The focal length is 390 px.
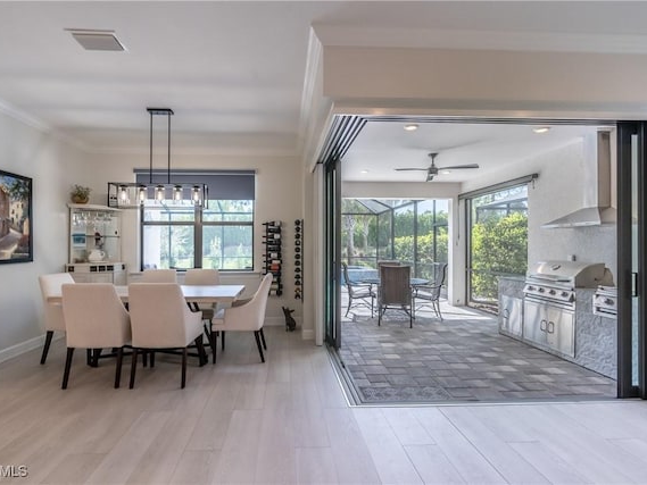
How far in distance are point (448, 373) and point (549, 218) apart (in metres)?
2.97

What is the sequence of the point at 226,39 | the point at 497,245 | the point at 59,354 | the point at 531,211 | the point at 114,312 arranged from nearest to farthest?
1. the point at 226,39
2. the point at 114,312
3. the point at 59,354
4. the point at 531,211
5. the point at 497,245

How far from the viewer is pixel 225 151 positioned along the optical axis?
18.7 feet

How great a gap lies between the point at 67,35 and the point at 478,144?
449 centimetres

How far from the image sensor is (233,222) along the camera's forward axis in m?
5.87

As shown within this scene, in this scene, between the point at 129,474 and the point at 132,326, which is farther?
the point at 132,326

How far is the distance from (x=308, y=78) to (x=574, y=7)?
74.0 inches

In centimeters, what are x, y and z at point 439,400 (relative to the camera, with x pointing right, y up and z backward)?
(90, -123, -304)

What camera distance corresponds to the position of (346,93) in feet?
8.48

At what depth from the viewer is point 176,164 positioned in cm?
569

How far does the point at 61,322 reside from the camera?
382cm

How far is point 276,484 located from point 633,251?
3100 mm

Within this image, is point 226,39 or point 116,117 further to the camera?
point 116,117

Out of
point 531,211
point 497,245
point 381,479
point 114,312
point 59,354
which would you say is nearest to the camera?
point 381,479

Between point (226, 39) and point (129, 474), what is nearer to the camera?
point (129, 474)

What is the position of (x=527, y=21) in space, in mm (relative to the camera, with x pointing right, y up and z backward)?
(1292, 1410, -2508)

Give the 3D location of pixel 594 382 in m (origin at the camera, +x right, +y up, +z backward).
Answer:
(2.40, -1.24, -3.52)

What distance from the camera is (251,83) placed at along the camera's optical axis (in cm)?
347

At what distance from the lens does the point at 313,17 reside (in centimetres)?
245

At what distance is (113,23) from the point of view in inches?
99.4

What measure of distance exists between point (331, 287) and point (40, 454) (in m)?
3.11

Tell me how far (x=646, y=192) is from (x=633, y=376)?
1435mm

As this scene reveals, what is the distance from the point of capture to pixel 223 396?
119 inches
